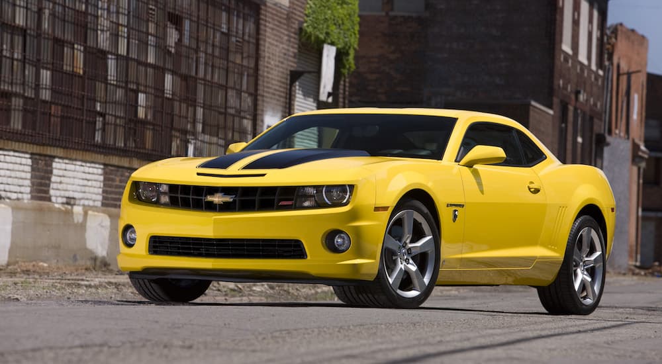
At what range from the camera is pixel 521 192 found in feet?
32.5

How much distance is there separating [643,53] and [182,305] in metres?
47.0

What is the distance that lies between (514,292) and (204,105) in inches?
237

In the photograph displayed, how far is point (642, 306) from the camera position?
44.2 feet

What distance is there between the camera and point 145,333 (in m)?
6.33

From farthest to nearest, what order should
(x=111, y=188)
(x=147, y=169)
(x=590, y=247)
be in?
(x=111, y=188), (x=590, y=247), (x=147, y=169)

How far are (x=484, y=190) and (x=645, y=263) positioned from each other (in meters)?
54.5

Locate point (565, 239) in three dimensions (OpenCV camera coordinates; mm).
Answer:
(1875, 458, 10258)

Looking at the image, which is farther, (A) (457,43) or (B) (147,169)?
(A) (457,43)

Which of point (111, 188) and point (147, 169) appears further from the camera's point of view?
point (111, 188)

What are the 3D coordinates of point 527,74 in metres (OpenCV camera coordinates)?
(5.56, -3.05, 36.38)

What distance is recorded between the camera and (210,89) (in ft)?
67.8

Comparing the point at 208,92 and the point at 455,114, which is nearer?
the point at 455,114

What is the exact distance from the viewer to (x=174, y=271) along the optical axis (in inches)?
344

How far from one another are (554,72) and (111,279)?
2486 centimetres

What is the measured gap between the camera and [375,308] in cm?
880

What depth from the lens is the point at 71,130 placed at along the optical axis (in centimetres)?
1630

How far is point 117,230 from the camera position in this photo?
17047 millimetres

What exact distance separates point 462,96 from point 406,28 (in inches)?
105

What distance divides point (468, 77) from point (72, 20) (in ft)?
70.8

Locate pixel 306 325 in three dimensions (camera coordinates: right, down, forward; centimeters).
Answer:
(-13, 80, 715)

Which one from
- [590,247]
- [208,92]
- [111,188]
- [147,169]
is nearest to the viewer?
[147,169]

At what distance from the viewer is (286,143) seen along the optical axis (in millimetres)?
10062
